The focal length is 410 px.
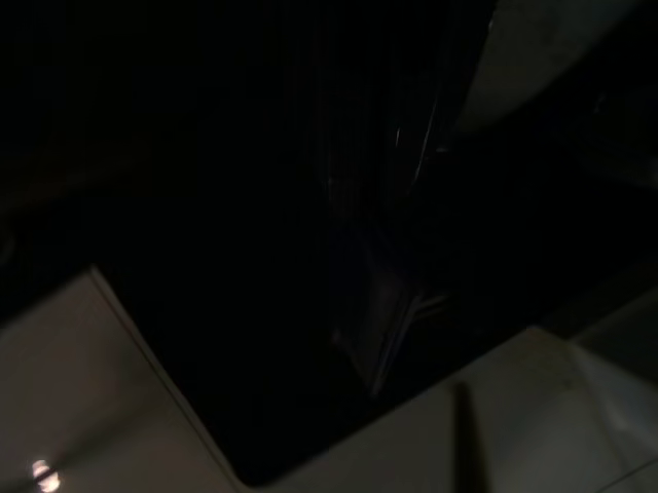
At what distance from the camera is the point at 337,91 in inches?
2.55

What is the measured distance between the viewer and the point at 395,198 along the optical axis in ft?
0.27
